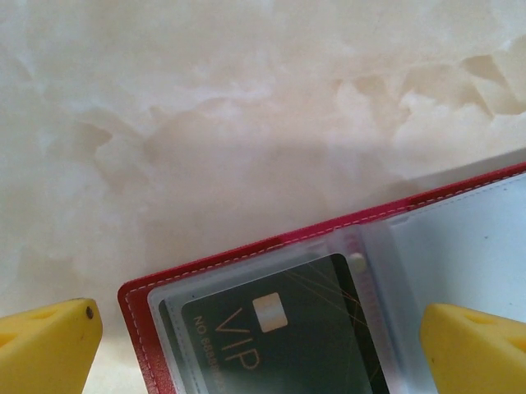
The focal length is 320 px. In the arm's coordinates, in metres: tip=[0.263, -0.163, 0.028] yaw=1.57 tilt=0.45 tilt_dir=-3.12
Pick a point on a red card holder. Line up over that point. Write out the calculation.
Red card holder: pixel (391, 219)
Spot straight below the gripper: (260, 312)
Offset right in the picture ≈ 0.042 m
Offset up in the picture ≈ 0.028 m
Picture right, in the arm's axes = (cos(yaw), sin(yaw)) = (cos(1.57), sin(1.57)) = (0.001, 1.000)
Picture up, in the arm's axes = (-sin(yaw), cos(yaw)) = (-1.000, 0.001)
Move = offset right · picture right + offset up · picture up = 0.042 · (0.001, 1.000) + 0.028 · (-1.000, 0.001) = (-0.028, 0.042) m
Target = tip + move = (0.263, -0.163) + (-0.028, 0.042) = (0.235, -0.121) m
Length of the move = √((-0.028)² + 0.042²) = 0.050 m
Already lined up (within 0.02 m)? 0.050 ≥ 0.02, so no
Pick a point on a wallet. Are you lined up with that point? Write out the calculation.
Wallet: pixel (311, 309)
Spot straight below the gripper: (260, 312)
Offset right in the picture ≈ 0.016 m
Offset up in the picture ≈ 0.001 m
Picture right, in the arm's axes = (cos(yaw), sin(yaw)) = (cos(1.57), sin(1.57)) = (0.001, 1.000)
Picture up, in the arm's axes = (-sin(yaw), cos(yaw)) = (-1.000, 0.001)
Move = offset right · picture right + offset up · picture up = 0.016 · (0.001, 1.000) + 0.001 · (-1.000, 0.001) = (-0.001, 0.016) m
Target = tip + move = (0.263, -0.163) + (-0.001, 0.016) = (0.262, -0.147) m
Length of the move = √((-0.001)² + 0.016²) = 0.016 m
Lined up (within 0.02 m)? 0.016 < 0.02, so yes
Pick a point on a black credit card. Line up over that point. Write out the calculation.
Black credit card: pixel (288, 332)
Spot straight below the gripper: (260, 312)
Offset right in the picture ≈ 0.009 m
Offset up in the picture ≈ -0.006 m
Picture right, in the arm's axes = (cos(yaw), sin(yaw)) = (cos(1.57), sin(1.57)) = (0.001, 1.000)
Picture up, in the arm's axes = (-sin(yaw), cos(yaw)) = (-1.000, 0.001)
Move = offset right · picture right + offset up · picture up = 0.009 · (0.001, 1.000) + (-0.006) · (-1.000, 0.001) = (0.006, 0.009) m
Target = tip + move = (0.263, -0.163) + (0.006, 0.009) = (0.269, -0.154) m
Length of the move = √(0.006² + 0.009²) = 0.011 m
Already lined up (within 0.02 m)? 0.011 < 0.02, so yes
